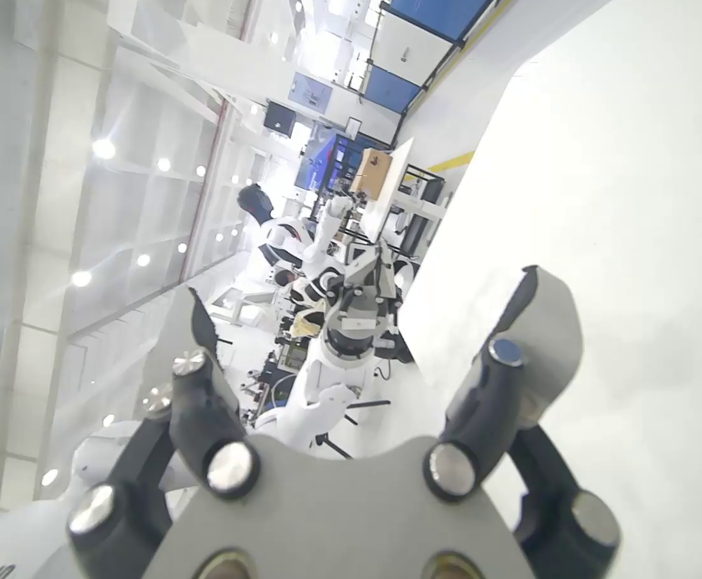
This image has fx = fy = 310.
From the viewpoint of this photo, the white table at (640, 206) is 24 cm away.
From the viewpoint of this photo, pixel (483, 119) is 203 cm away.
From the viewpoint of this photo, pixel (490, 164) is 51 cm away.
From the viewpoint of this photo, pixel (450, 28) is 274 cm away.
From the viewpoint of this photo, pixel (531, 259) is 35 cm away.
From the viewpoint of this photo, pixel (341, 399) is 43 cm away.
